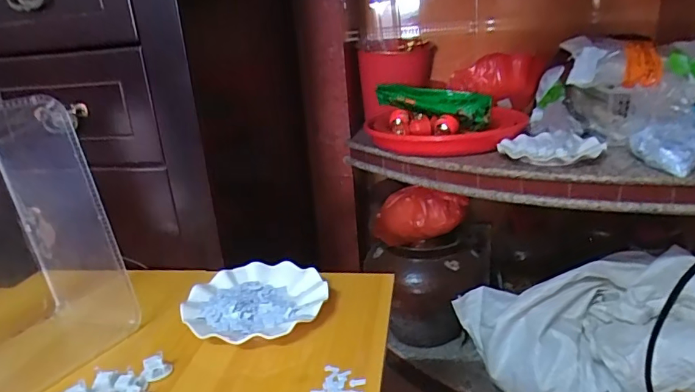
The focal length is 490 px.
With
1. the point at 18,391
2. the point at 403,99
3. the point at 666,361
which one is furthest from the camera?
the point at 403,99

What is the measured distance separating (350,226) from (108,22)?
31.63 inches

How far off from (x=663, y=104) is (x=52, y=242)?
1054 millimetres

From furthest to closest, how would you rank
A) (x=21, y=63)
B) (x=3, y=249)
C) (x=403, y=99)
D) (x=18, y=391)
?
(x=403, y=99) → (x=21, y=63) → (x=3, y=249) → (x=18, y=391)

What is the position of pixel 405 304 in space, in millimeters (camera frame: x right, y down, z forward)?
(136, 252, 1136)

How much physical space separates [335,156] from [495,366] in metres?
0.612

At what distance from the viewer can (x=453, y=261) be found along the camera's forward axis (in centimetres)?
116.6

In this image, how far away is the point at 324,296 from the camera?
2.086 ft

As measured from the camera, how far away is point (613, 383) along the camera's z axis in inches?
35.50

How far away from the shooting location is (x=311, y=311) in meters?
0.601

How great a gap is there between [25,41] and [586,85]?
0.962m

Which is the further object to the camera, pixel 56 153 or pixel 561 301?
pixel 561 301

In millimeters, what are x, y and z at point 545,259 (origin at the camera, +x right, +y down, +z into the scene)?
(539, 172, 1328)

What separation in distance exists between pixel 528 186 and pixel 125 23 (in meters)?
0.692

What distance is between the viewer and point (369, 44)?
1161 mm

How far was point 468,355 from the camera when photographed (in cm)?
121.6

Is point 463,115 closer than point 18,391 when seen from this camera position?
No

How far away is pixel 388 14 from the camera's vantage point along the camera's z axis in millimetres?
1260

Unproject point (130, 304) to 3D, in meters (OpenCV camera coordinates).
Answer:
(-0.292, 0.146, 0.656)

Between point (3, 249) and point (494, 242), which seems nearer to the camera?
point (3, 249)

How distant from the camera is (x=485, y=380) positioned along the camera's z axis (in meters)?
1.108

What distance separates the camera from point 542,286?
1011 mm

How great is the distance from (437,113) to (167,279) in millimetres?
634
